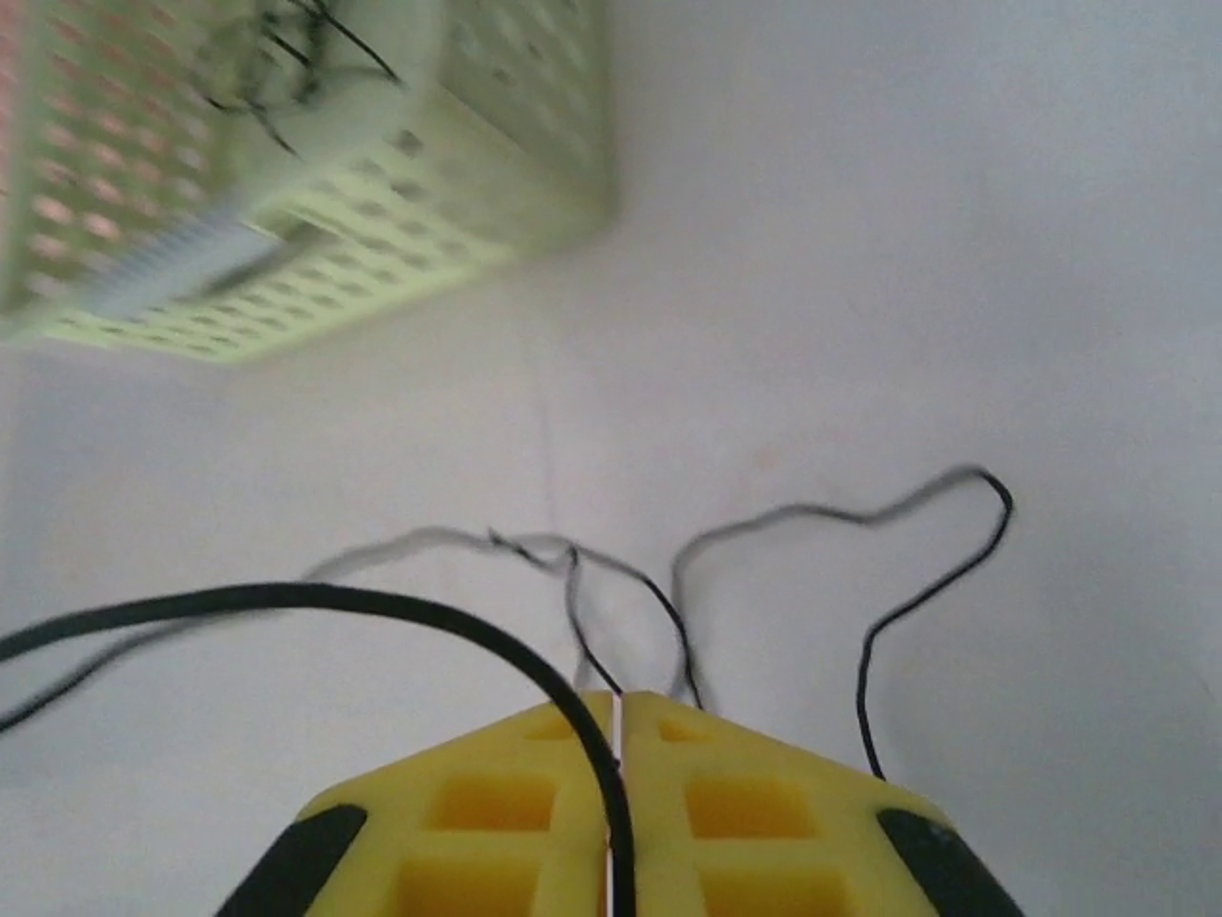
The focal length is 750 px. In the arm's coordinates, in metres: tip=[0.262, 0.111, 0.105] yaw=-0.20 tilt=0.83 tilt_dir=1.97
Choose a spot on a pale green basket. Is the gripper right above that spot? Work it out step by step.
Pale green basket: at (443, 180)
Going straight down, the gripper lands at: (826, 673)
Offset right in the picture ≈ -0.069 m
Offset up in the picture ≈ 0.114 m
Picture right, in the arm's axes = (cos(yaw), sin(yaw)) = (cos(-0.20), sin(-0.20)) = (0.980, -0.199)
Picture up, in the arm's axes = (-sin(yaw), cos(yaw)) = (0.199, 0.980)
Move = offset right × picture right + offset up × picture up = -0.069 × (0.980, -0.199) + 0.114 × (0.199, 0.980) = (-0.045, 0.125) m
Target = tip + move = (0.262, 0.111) + (-0.045, 0.125) = (0.217, 0.236) m
Distance to move = √((-0.045)² + 0.125²) = 0.133 m
Lined up (within 0.02 m)? 0.133 ≥ 0.02, so no
